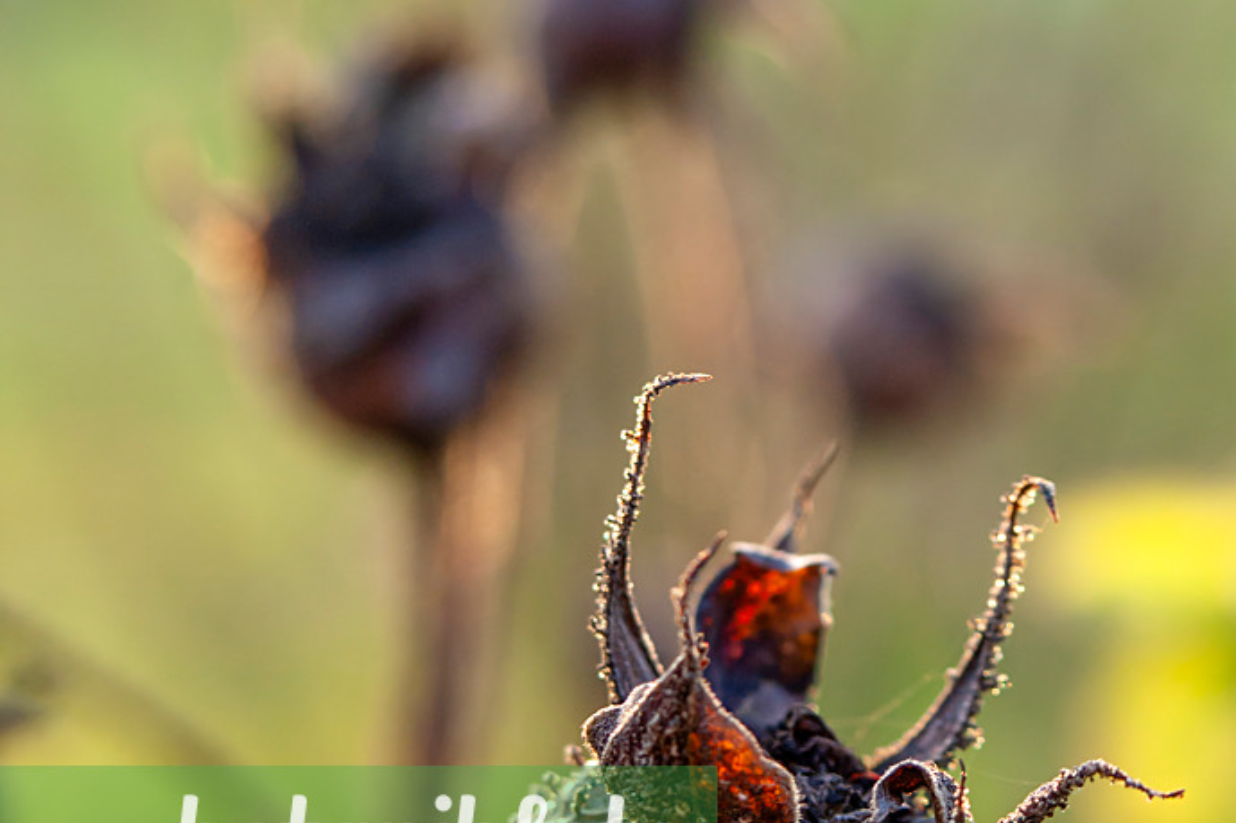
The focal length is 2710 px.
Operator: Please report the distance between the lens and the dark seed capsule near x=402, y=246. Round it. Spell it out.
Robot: seventeen centimetres
